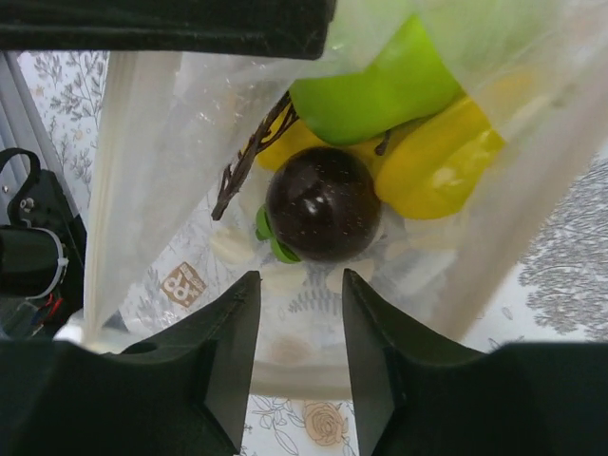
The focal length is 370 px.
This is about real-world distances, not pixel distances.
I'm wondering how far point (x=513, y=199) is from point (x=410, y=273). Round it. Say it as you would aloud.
seven centimetres
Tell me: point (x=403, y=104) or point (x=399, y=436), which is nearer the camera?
point (x=399, y=436)
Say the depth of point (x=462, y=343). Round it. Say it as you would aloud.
twenty-two centimetres
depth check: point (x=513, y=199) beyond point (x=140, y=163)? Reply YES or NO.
YES
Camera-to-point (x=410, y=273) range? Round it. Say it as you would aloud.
twenty-three centimetres
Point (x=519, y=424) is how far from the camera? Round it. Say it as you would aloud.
three centimetres
